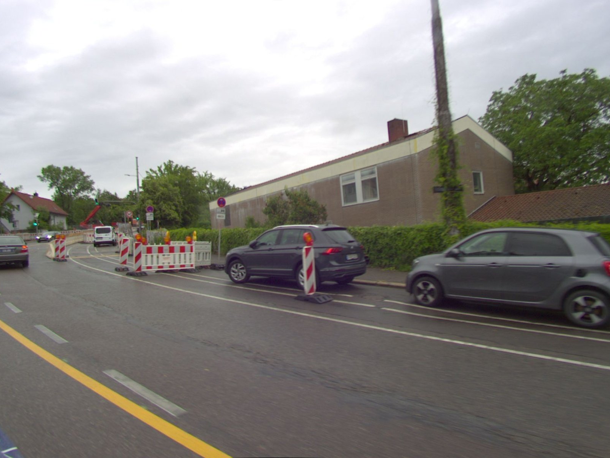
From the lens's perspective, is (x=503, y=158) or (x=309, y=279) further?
(x=503, y=158)

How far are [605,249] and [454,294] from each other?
233 centimetres

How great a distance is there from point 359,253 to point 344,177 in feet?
53.5

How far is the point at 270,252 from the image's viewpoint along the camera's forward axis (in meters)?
10.3

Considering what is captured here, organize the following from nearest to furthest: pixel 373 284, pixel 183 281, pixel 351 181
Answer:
pixel 373 284 < pixel 183 281 < pixel 351 181

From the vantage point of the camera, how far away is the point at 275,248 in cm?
1018

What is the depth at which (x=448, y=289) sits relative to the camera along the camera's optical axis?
7.39m

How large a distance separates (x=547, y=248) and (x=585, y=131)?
103 feet

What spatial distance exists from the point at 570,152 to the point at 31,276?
32643 mm

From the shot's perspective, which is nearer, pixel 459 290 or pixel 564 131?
pixel 459 290

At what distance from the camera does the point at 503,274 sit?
6828mm

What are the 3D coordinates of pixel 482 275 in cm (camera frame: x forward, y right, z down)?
(701, 314, 80)

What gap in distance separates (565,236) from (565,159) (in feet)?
78.9

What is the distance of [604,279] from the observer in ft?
19.8

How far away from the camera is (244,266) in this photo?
11.0 m

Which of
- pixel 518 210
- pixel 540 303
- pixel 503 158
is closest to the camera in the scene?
pixel 540 303

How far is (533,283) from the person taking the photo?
21.4 feet

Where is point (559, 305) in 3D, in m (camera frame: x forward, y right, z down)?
(6.33, 4.02, 1.18)

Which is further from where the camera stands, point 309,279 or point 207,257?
point 207,257

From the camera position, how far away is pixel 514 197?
25.2 metres

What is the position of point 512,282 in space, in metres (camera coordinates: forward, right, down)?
(6.72, 3.52, 0.87)

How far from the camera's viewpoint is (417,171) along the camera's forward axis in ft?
70.0

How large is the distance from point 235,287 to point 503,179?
23405mm
